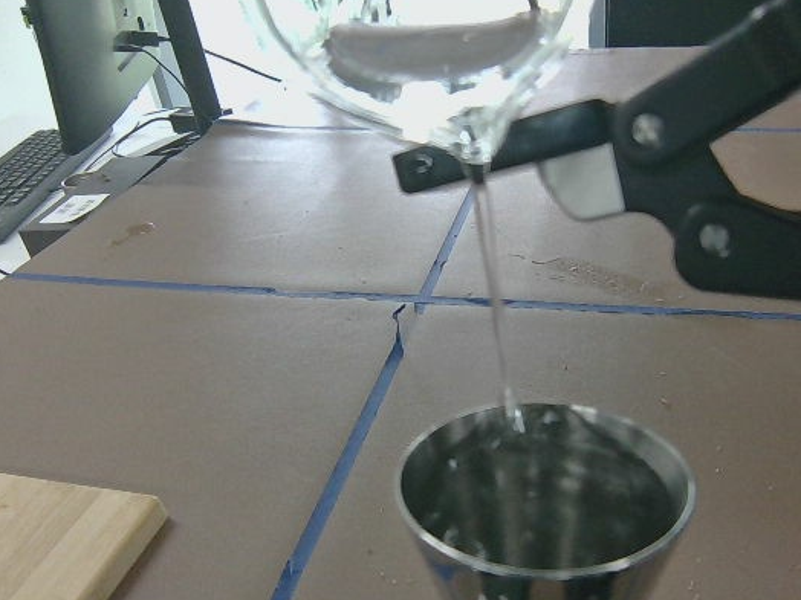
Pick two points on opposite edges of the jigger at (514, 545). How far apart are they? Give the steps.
Actual size ≈ 4.3 cm
Endpoints: (419, 545), (671, 545)
Size in pixels = 671 - 419 = 252 px
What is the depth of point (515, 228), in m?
0.678
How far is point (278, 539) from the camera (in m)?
0.388
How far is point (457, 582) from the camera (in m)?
0.121
